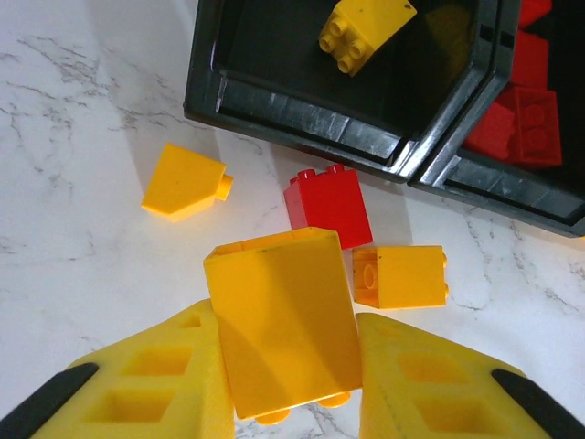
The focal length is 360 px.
Q1. Relative to the camera, is pixel column 219, row 147 farther off than pixel column 460, row 83?
A1. yes

Q2. Taking depth into account, what's the distance between pixel column 217, row 321 and the yellow sloped lego at column 183, row 183? Give it in cm. Use a full sentence.
A2. The real-world distance between pixel column 217, row 321 and the yellow sloped lego at column 183, row 183 is approximately 9.4 cm.

Q3. Could you estimate how far the yellow sloped lego at column 183, row 183 is from the camera? Give it in cm. Use a full sentence.
A3. The distance from the camera to the yellow sloped lego at column 183, row 183 comes out to 16.0 cm.

Q4. how far behind pixel column 217, row 321, depth-wise, is pixel column 566, row 228? Give it in cm. Use a full sentence.
A4. Pixel column 566, row 228 is more remote from the camera than pixel column 217, row 321 by 13.0 cm.

Q5. How far away does pixel column 538, row 58 sit from the point where this was shot? Give it in cm. Use a full sentence.
A5. In this image, the depth of pixel column 538, row 58 is roughly 23.8 cm.

Q6. quick q: pixel column 290, row 25 farther from cam than pixel column 407, row 262?
A6. yes

Q7. distance between pixel column 407, row 262 and pixel column 538, row 58? Give it in cm. Use a full sentence.
A7. In the real scene, pixel column 407, row 262 and pixel column 538, row 58 are separated by 17.7 cm, point to point.

Q8. Estimate the real-world distance between pixel column 219, row 147 and pixel column 566, row 228. Give it in cm. Reply in plain English.
A8. Straight-line distance, pixel column 219, row 147 to pixel column 566, row 228: 20.8 cm.

